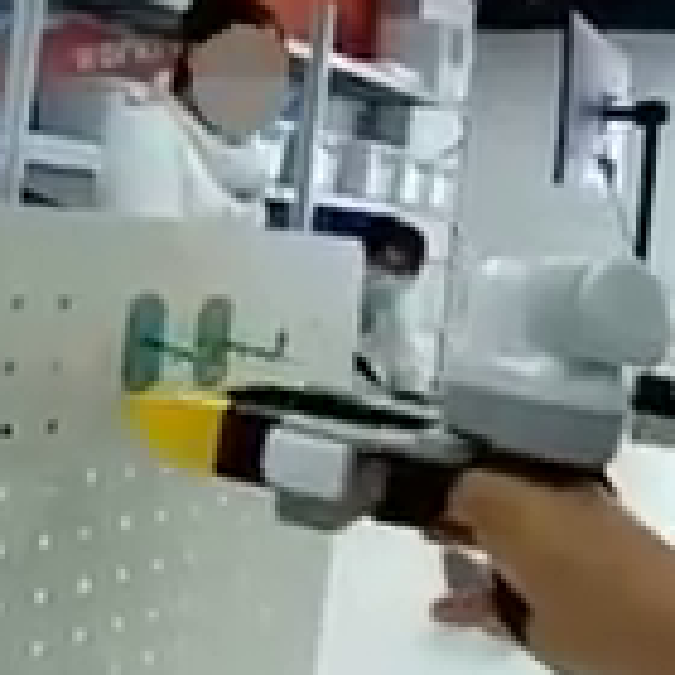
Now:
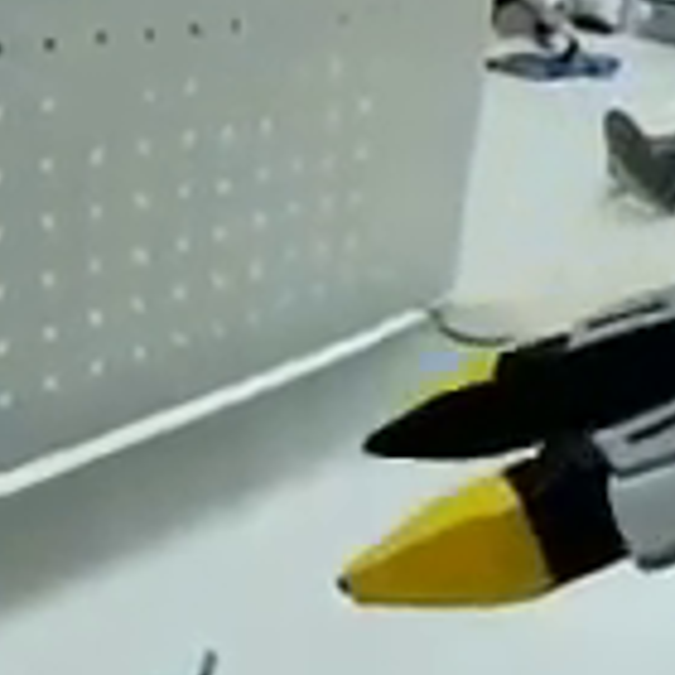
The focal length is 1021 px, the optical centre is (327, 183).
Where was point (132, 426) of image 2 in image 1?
out of view
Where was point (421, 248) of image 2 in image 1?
out of view
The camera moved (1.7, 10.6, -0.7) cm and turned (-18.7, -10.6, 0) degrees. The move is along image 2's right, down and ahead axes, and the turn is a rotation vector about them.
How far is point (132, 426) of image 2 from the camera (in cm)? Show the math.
Match in image 1: out of view, so can't triangulate
Depth by eye ≈ 49.3 cm
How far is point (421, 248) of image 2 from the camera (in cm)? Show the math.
Match in image 1: out of view, so can't triangulate
Depth by eye ≈ 64.5 cm
